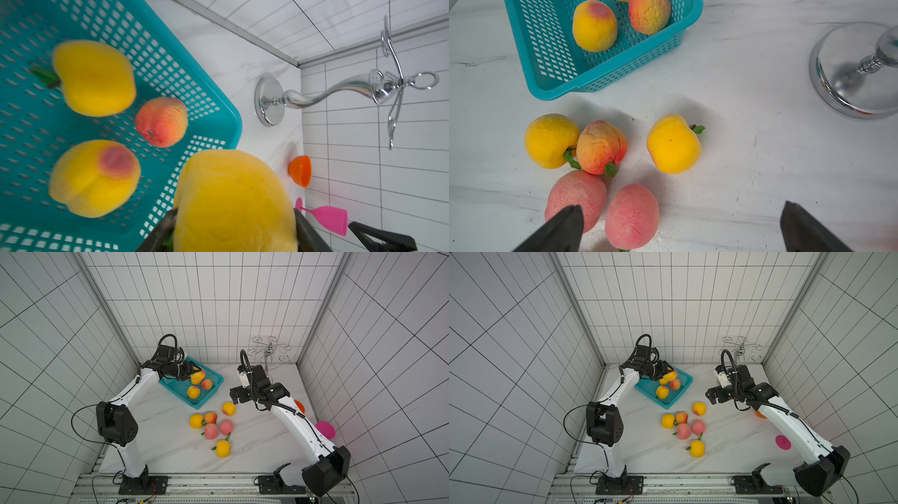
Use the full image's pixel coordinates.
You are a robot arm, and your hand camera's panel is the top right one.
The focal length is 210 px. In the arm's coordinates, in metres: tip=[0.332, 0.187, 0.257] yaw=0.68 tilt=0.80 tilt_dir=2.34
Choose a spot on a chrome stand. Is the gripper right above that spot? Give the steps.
Chrome stand: at (866, 71)
Spot straight below the gripper: (694, 188)
Gap right in the picture ≈ 0.260 m
Gap up in the picture ≈ 0.158 m
Picture right, in the arm's axes = (cos(yaw), sin(yaw)) = (cos(0.68), sin(0.68)) = (0.778, 0.629)
Picture up, in the arm's axes = (-sin(yaw), cos(yaw)) = (-0.629, 0.778)
Move = gap right × picture right + gap up × picture up = 0.260 × (0.778, 0.629) + 0.158 × (-0.629, 0.778) = (0.103, 0.286) m
Goal = tip + move = (0.332, 0.187) + (0.103, 0.286) = (0.435, 0.473) m
Length of the move = √(0.103² + 0.286²) = 0.304 m
Lined up (within 0.02 m)? 0.304 ≥ 0.02, so no
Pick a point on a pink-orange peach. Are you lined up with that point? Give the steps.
Pink-orange peach: at (649, 11)
Spot straight below the gripper: (694, 188)
Gap right in the picture ≈ -0.067 m
Gap up in the picture ≈ 0.250 m
Picture right, in the arm's axes = (cos(yaw), sin(yaw)) = (cos(0.68), sin(0.68)) = (0.778, 0.629)
Picture up, in the arm's axes = (-sin(yaw), cos(yaw)) = (-0.629, 0.778)
Move = gap right × picture right + gap up × picture up = -0.067 × (0.778, 0.629) + 0.250 × (-0.629, 0.778) = (-0.209, 0.152) m
Goal = tip + move = (0.332, 0.187) + (-0.209, 0.152) = (0.123, 0.339) m
Length of the move = √((-0.209)² + 0.152²) = 0.258 m
Lined up (within 0.02 m)? 0.258 ≥ 0.02, so no
